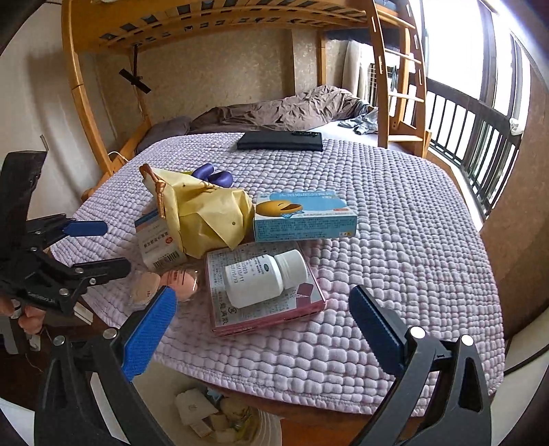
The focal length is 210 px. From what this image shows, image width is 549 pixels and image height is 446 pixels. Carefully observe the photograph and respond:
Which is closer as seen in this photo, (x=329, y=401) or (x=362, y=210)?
(x=329, y=401)

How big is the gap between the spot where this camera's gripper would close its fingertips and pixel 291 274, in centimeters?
2.1

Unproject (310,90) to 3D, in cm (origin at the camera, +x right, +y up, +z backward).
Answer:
(52.9, 163.1, -202.5)

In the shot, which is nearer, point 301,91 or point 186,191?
point 186,191

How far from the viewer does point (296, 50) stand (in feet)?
5.43

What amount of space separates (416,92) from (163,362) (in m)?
1.67

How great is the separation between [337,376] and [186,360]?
0.12 meters

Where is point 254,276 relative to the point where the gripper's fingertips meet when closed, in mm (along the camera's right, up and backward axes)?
(-7, 8, -4)

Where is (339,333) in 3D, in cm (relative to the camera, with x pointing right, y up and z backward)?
(5.9, -8.1, -14.4)

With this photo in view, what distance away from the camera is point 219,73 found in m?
1.80

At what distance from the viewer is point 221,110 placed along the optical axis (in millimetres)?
1615

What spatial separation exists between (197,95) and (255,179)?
2.27m

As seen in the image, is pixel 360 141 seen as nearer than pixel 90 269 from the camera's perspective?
No

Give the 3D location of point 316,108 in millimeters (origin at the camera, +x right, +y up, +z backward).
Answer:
(468, 1100, -1648)

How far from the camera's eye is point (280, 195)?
0.746 feet

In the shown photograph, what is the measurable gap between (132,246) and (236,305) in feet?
0.58

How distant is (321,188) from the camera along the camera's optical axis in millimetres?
272

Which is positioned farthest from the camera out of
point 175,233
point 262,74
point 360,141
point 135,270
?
point 262,74

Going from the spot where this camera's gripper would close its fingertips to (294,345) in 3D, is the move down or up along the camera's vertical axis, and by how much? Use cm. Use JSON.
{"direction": "down", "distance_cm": 5.1}

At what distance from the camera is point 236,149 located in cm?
38.1

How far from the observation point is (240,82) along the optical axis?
6.358 ft

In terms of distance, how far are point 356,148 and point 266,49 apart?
2.30 m

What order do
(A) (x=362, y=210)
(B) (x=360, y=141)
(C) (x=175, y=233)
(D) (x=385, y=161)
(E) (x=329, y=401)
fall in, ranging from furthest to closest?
1. (B) (x=360, y=141)
2. (D) (x=385, y=161)
3. (A) (x=362, y=210)
4. (C) (x=175, y=233)
5. (E) (x=329, y=401)

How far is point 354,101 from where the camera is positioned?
5.090 ft

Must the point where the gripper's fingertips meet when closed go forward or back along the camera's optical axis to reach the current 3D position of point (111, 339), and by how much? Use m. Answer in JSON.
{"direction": "back", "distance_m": 0.073}

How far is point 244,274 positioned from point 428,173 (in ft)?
1.23

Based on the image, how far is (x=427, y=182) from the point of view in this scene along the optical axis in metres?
0.27
